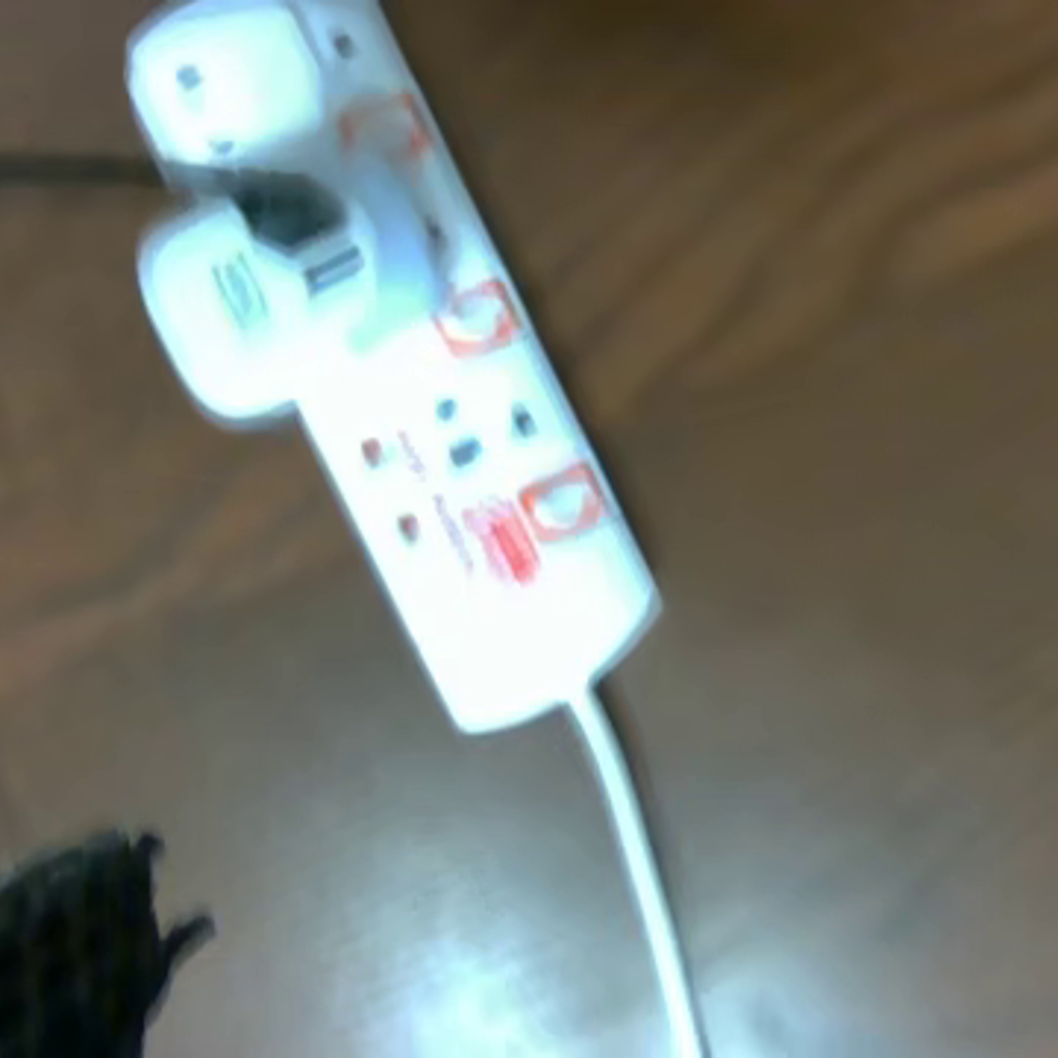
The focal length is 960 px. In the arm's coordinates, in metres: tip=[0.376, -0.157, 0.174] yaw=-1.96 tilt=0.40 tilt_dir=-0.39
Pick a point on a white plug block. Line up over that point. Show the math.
White plug block: pixel (224, 63)
Going straight down, the gripper lands at: (592, 635)
Offset right in the picture ≈ -0.096 m
Offset up in the picture ≈ 0.150 m
Picture right, in the arm's axes = (cos(yaw), sin(yaw)) = (cos(-1.96), sin(-1.96)) = (-0.379, -0.925)
Picture up, in the arm's axes = (-sin(yaw), cos(yaw)) = (0.925, -0.379)
Move = offset right * picture right + offset up * picture up = -0.096 * (-0.379, -0.925) + 0.150 * (0.925, -0.379) = (0.175, 0.032) m
Target = tip + move = (0.376, -0.157) + (0.175, 0.032) = (0.551, -0.125) m
Length of the move = sqrt(0.175^2 + 0.032^2) = 0.178 m
Lined up before moving (within 0.02 m)? 0.178 >= 0.02, so no
